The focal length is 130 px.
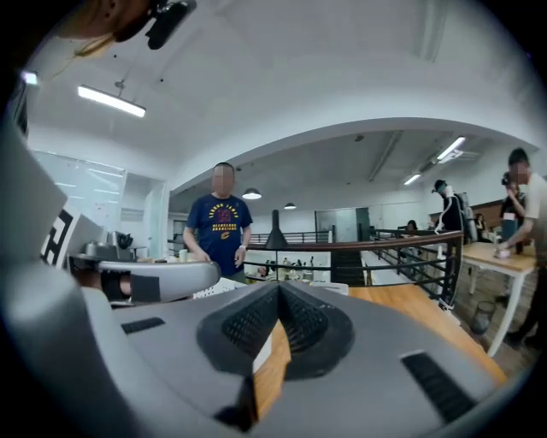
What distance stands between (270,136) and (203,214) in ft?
3.77

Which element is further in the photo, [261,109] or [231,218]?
[261,109]

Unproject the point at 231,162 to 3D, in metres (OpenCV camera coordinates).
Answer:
(-0.712, -0.811, 1.728)

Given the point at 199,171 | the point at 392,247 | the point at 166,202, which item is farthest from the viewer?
the point at 166,202

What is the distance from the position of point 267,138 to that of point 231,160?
2.069 feet

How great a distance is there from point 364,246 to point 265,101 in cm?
219.7

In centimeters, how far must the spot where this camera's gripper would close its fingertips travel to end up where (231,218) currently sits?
109.3

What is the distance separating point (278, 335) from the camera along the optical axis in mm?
365

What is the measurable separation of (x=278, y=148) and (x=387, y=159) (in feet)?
13.98

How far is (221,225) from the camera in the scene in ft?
3.48

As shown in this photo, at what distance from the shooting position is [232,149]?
164.2cm

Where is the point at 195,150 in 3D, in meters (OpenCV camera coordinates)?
(-1.700, -1.355, 2.137)

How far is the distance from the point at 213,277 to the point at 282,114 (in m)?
1.84

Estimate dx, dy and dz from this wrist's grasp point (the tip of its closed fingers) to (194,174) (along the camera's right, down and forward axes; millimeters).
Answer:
(-1570, -871, 1943)

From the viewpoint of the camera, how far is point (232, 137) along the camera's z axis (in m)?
1.68

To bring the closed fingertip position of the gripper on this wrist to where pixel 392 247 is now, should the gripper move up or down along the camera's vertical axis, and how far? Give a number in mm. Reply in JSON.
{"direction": "down", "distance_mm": 196}

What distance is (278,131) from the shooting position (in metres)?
1.35

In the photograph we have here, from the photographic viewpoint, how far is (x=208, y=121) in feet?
6.58

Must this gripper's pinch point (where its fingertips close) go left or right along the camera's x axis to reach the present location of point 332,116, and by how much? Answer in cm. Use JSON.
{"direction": "right", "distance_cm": 56.1}

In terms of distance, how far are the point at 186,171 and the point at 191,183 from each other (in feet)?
0.98

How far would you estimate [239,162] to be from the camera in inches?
68.15

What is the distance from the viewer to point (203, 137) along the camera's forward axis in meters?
2.04

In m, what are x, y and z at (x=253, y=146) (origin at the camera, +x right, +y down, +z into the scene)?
(-0.333, -0.903, 1.479)

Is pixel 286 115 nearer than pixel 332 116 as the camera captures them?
No

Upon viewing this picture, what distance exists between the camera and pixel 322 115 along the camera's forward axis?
1130 mm

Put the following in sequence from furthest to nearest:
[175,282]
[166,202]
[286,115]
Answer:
[166,202]
[286,115]
[175,282]

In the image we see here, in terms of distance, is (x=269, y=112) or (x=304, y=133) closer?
(x=304, y=133)
